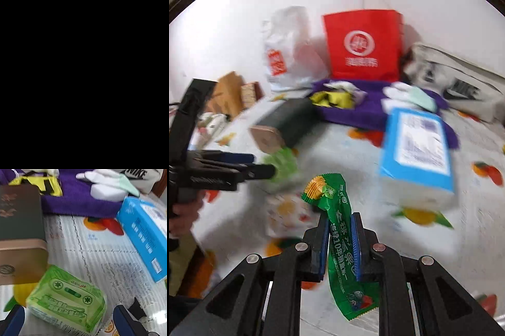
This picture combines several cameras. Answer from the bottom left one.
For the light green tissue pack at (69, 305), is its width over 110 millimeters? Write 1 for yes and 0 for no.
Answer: 0
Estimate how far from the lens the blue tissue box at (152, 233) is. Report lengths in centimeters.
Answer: 18.8 centimeters.
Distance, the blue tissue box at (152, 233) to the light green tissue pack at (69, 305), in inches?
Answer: 6.6 inches.
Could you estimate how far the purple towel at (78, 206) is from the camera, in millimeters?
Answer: 223 millimeters.
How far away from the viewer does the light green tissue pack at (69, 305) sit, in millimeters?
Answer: 130 millimeters.
